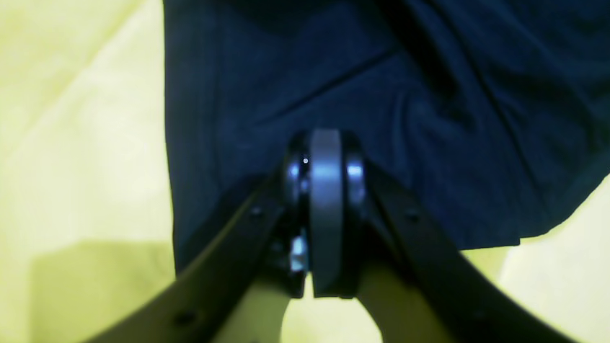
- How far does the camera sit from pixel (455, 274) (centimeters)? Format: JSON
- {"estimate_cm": 6.5}
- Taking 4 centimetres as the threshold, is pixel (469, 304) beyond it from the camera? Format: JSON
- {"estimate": true}
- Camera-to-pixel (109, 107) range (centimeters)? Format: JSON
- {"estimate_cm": 15.9}
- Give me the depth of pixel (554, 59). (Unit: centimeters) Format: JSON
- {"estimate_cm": 26.0}
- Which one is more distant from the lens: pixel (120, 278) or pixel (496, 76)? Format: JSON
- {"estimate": "pixel (496, 76)"}
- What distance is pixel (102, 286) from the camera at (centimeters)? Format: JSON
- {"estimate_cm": 15.7}
